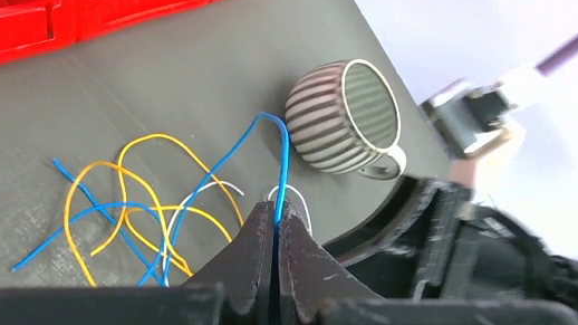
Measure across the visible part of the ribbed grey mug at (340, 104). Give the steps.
True size ≈ 9.5 cm
Edges: (334, 63), (350, 171)
Size in pixels = √((350 − 334)² + (171 − 63)²) = 109 px
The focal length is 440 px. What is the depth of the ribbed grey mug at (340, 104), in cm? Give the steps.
Depth = focal length × true size / size in pixels = 440 × 9.5 / 109 = 38.3 cm
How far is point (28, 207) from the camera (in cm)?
24.2
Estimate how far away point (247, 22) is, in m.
0.414
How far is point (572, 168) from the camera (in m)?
0.625
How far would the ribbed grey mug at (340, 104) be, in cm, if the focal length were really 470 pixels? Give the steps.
Depth = focal length × true size / size in pixels = 470 × 9.5 / 109 = 41.0 cm
